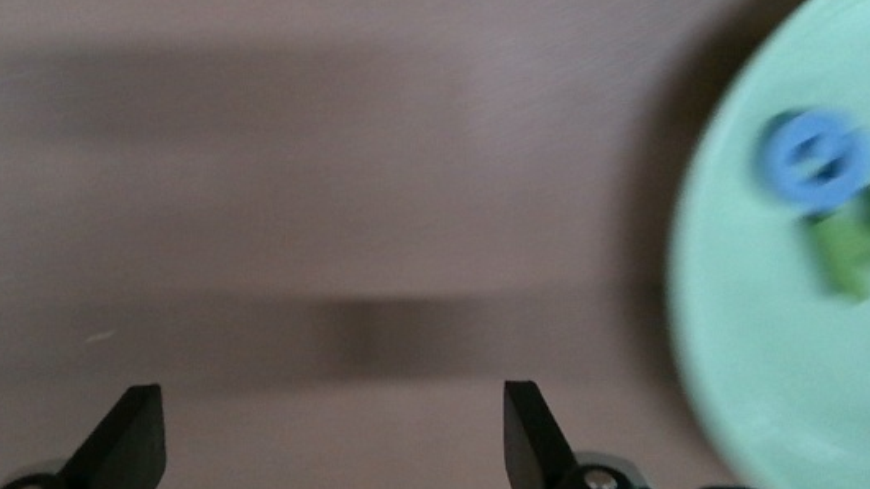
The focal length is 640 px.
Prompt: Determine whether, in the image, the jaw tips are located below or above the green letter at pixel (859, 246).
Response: below

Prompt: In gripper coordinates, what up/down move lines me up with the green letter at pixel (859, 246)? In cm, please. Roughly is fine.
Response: 3 cm up

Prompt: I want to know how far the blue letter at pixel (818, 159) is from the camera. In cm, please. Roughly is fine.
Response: ~19 cm

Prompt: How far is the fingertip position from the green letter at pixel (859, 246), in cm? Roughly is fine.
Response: ~17 cm

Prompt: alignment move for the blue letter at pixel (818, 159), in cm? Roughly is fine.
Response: 15 cm right; 6 cm up

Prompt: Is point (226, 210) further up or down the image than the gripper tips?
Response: up

